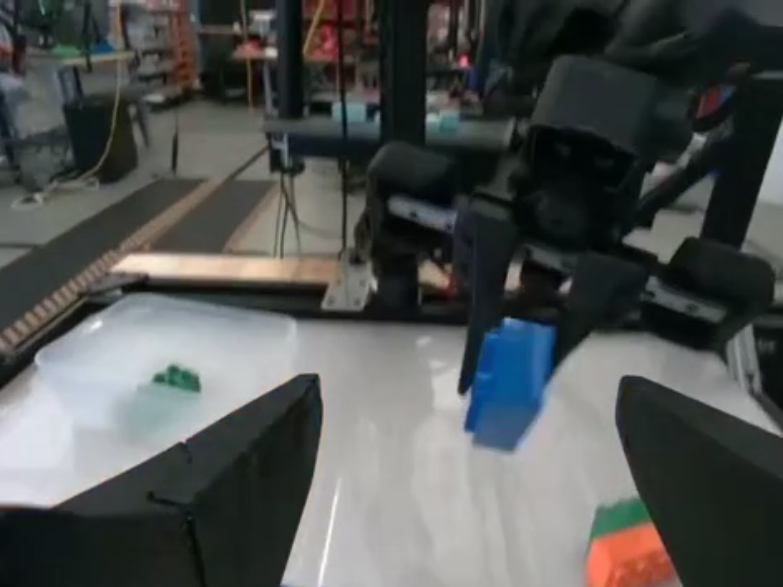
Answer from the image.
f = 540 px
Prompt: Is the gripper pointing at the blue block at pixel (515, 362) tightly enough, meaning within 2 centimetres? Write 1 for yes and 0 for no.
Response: 0

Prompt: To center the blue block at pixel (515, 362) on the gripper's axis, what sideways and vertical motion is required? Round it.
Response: 2 centimetres right and 3 centimetres down.

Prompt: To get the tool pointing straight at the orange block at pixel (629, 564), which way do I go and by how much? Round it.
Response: 12 centimetres right and 21 centimetres down.

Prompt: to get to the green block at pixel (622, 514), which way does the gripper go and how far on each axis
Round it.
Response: 12 centimetres right, 20 centimetres down and 19 centimetres forward.

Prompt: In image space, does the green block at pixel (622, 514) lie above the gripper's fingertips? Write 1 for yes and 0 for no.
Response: 0.

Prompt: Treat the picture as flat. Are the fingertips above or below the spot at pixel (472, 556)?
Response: Above.

